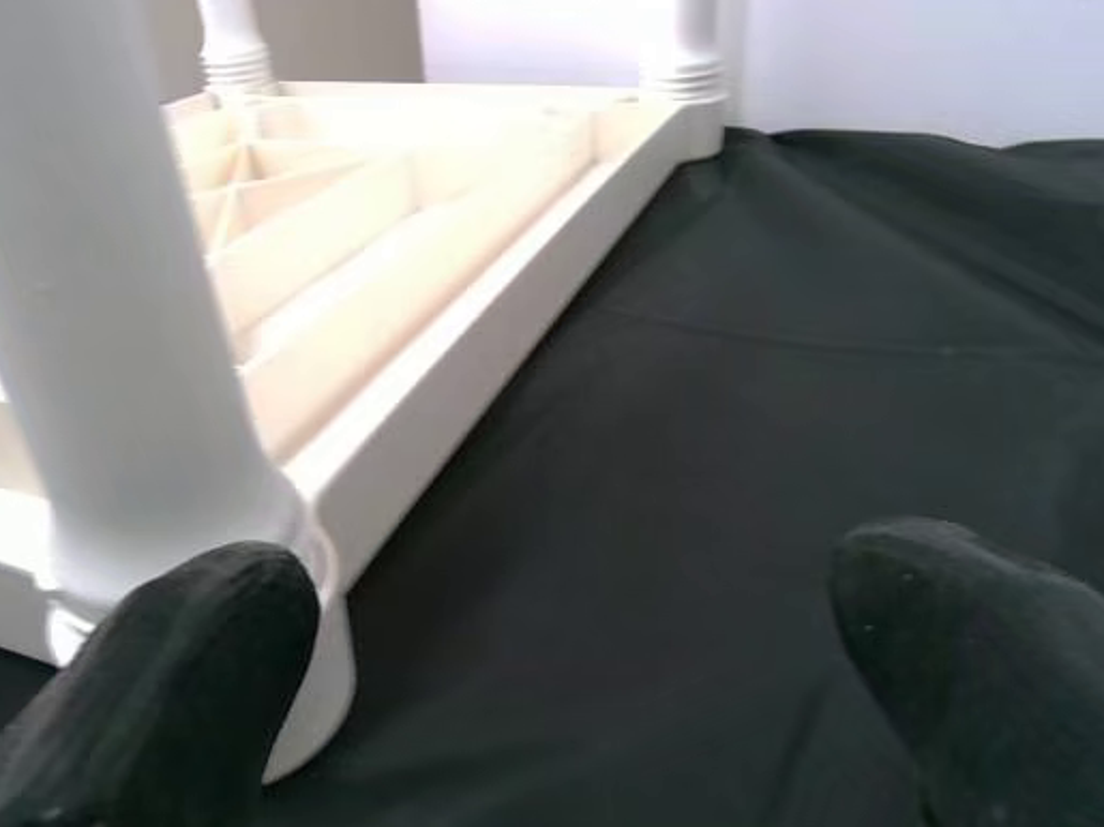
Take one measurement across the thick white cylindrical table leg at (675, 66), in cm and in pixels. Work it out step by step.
Actual size ≈ 5.0 cm
Endpoints: (642, 66), (723, 66)
Size in pixels = 723 - 642 = 81 px
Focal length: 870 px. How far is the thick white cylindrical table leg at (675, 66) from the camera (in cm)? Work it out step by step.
Depth = focal length * actual size / size in pixels = 870 * 5.0 / 81 = 53.7 cm
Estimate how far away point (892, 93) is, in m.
0.482
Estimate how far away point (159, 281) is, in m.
0.119
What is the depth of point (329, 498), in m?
0.188
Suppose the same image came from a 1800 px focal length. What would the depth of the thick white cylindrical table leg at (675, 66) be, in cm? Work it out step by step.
Depth = focal length * actual size / size in pixels = 1800 * 5.0 / 81 = 111.1 cm
